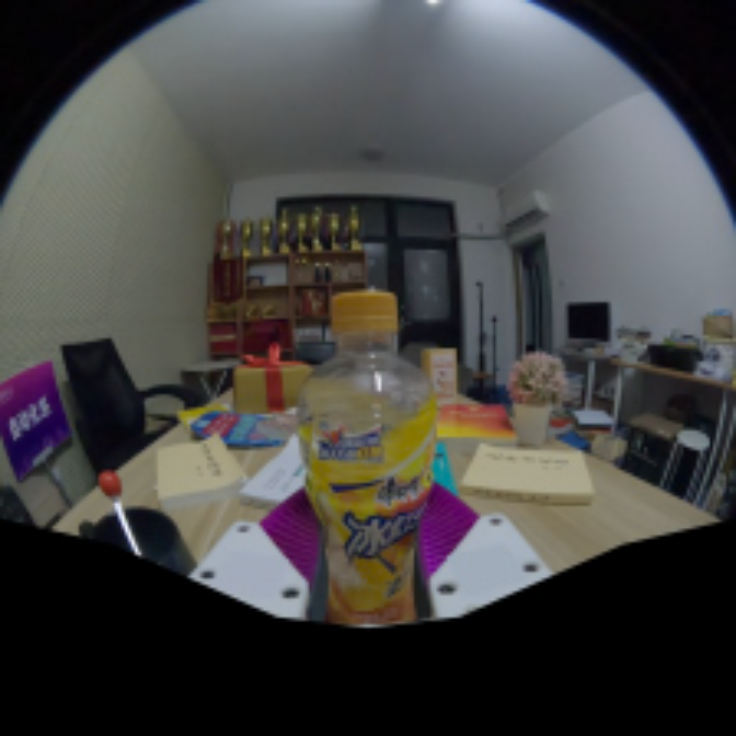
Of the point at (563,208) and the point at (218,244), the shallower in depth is the point at (563,208).
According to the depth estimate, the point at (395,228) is 3.30 m from the camera.
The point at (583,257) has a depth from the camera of 2.01 m.
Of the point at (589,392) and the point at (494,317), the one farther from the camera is the point at (494,317).
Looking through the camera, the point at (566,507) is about 0.25 m away.
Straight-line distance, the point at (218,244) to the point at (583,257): 3.90 m.
